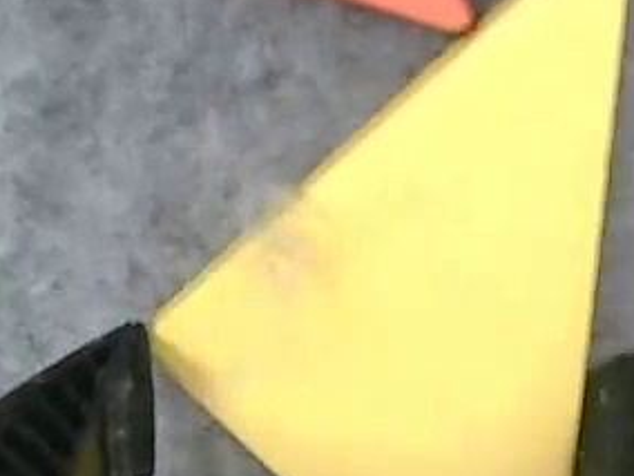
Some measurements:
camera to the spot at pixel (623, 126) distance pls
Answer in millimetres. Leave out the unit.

102

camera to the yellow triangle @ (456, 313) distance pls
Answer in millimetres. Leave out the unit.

107

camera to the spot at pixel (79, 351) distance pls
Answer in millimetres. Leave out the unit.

115

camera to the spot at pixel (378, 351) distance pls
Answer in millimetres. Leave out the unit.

111

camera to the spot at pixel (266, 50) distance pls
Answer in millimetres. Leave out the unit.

103

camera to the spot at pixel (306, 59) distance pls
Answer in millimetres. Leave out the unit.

103

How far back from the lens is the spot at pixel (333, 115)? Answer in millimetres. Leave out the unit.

105

